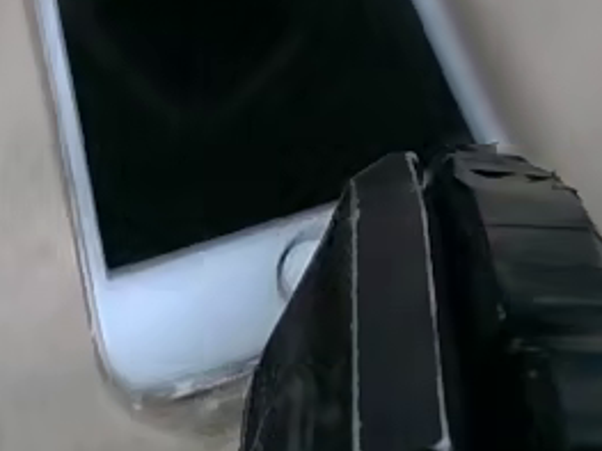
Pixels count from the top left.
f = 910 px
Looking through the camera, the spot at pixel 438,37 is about 13.4cm away.
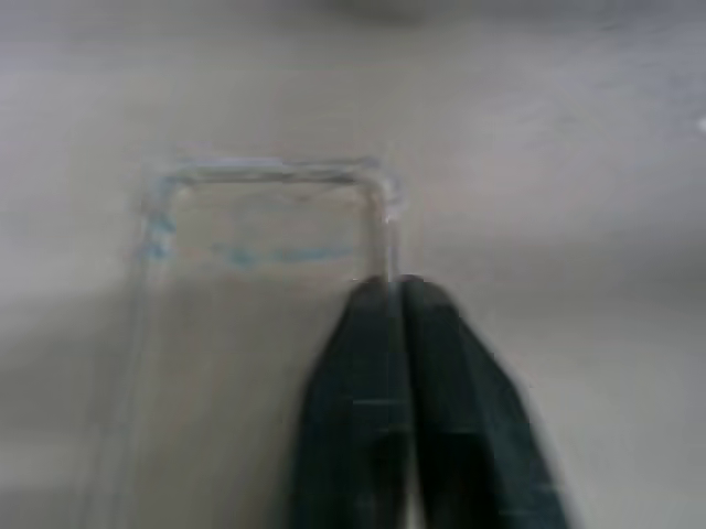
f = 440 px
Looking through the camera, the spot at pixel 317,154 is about 11.4cm away.
